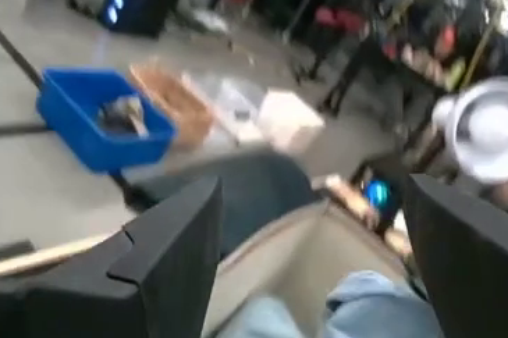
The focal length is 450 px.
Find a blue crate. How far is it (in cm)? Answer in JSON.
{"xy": [107, 150], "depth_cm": 194.3}
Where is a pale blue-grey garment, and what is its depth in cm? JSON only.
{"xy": [379, 330], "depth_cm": 28.4}
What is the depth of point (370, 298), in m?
0.296
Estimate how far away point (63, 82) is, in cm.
217.6
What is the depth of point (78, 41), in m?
3.104
